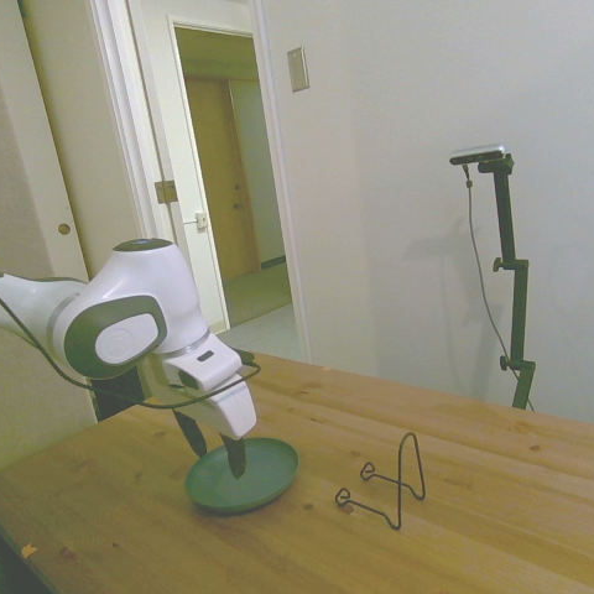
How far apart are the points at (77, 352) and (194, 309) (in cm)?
14.1
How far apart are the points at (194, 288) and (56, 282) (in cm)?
16.8
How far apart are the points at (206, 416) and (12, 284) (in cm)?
27.6
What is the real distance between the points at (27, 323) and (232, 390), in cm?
24.8
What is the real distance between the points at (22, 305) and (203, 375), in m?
0.221
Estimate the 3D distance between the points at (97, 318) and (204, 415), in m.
0.206
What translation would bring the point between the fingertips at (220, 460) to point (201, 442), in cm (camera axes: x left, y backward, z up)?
3.4, -1.7, 2.2
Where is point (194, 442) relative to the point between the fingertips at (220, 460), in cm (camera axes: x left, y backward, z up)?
4.1, -0.8, 2.5
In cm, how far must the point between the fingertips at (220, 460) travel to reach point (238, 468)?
5.3
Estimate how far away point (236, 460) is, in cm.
67.2
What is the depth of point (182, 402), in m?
0.672
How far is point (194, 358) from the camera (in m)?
0.600
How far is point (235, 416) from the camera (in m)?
0.596
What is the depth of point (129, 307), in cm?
52.5
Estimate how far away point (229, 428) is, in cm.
60.9
